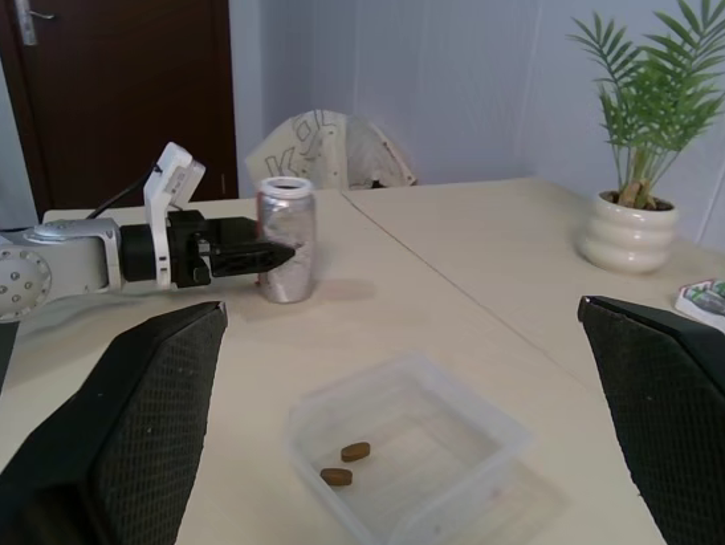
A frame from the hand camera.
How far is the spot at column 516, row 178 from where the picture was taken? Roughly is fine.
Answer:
971 millimeters.
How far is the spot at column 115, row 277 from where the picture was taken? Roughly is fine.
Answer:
423 millimeters.
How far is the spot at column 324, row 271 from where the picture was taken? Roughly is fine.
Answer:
567 millimeters.
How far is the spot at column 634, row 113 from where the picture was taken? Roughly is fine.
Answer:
599 millimeters.
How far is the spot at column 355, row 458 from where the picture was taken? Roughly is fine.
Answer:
322 millimeters.
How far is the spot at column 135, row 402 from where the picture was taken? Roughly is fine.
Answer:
65 millimeters.
